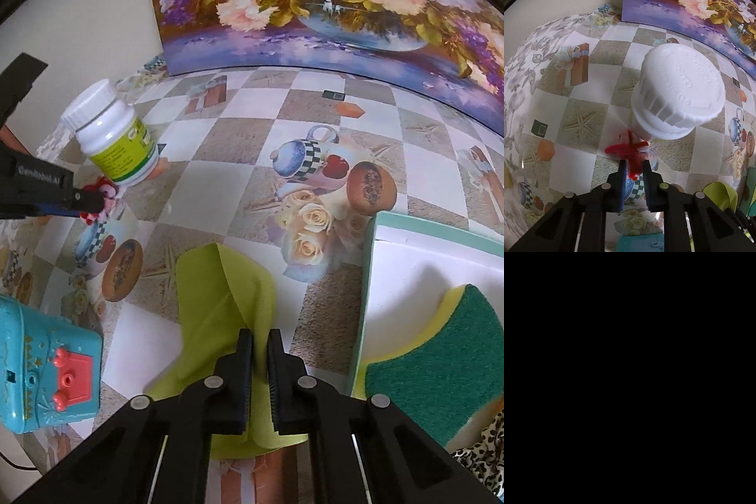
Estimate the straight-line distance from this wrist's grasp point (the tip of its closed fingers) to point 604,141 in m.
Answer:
0.045

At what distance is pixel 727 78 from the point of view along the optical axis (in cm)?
17.2

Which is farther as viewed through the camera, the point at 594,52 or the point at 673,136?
the point at 594,52

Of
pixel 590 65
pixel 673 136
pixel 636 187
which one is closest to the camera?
pixel 673 136

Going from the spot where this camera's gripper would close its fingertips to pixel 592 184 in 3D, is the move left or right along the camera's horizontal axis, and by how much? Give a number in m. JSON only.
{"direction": "left", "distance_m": 0.051}

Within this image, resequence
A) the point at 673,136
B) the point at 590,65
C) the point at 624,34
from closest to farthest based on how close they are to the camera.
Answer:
the point at 673,136 → the point at 590,65 → the point at 624,34

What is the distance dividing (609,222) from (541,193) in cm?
11.1

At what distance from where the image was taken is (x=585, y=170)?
0.448 feet

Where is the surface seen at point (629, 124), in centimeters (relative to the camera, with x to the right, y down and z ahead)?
(0.0, -0.1, 15.0)

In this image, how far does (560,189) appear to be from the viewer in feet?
0.417

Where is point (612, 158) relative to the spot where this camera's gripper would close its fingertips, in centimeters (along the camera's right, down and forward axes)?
(-2.4, -0.3, 1.3)

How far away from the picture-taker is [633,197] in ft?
0.431

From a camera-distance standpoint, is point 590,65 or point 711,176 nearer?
point 711,176

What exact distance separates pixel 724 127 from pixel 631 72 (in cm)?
17.4

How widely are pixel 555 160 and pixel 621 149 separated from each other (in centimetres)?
9.6

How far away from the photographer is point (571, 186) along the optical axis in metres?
0.130

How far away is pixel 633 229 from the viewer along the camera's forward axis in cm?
12.0

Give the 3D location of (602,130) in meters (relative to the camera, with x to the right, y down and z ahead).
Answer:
(-0.035, 0.005, 0.148)

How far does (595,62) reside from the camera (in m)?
0.170

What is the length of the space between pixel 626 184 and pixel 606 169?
1.28 inches

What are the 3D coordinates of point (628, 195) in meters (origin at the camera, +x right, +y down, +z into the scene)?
(-0.002, 0.088, 0.132)

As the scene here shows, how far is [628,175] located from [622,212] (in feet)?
0.195

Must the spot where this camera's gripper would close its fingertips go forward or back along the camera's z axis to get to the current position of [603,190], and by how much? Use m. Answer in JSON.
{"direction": "back", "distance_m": 0.057}

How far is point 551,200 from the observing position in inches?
4.74

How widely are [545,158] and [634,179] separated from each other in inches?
5.00

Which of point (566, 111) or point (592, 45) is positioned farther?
point (592, 45)

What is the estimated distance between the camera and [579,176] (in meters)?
0.134
